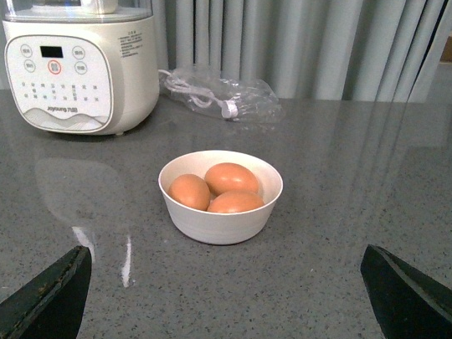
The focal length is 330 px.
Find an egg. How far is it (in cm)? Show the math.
Pixel: (189, 191)
Endpoints: (171, 184), (210, 197)
Apparent size = sqrt((210 - 171)**2 + (197 - 184)**2) = 41 px
Actual size ~ 4.0 cm
Depth = focal length * actual size / apparent size = 330 * 4.0 / 41 = 32.2 cm
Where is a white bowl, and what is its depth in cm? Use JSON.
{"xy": [215, 228], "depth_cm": 28.9}
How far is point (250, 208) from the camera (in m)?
0.293
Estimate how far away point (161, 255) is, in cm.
30.0
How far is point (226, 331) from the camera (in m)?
0.235
